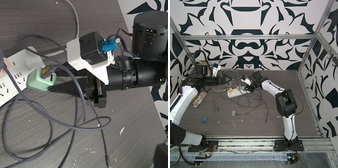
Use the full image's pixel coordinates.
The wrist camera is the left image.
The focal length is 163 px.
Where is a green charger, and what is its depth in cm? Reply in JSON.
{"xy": [39, 79], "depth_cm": 28.2}
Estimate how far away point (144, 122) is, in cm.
65.7
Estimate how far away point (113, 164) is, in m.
0.49
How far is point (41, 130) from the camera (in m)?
0.38
